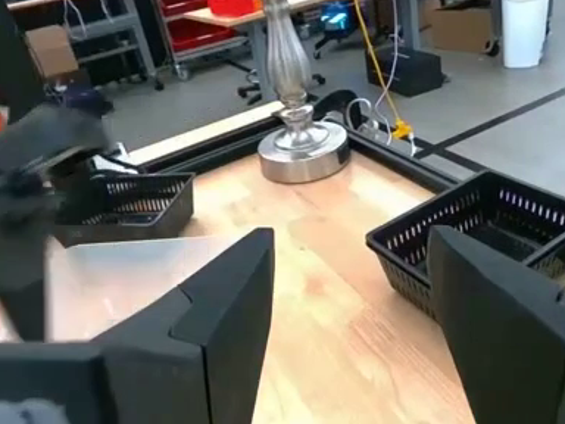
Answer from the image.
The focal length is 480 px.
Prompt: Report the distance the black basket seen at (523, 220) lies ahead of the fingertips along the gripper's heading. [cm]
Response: About 29.6 centimetres, forward only.

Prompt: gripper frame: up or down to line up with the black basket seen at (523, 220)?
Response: In the end effector's frame, the vertical direction toward the black basket seen at (523, 220) is down.

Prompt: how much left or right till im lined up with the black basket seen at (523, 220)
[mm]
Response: For the black basket seen at (523, 220): 192 millimetres right.

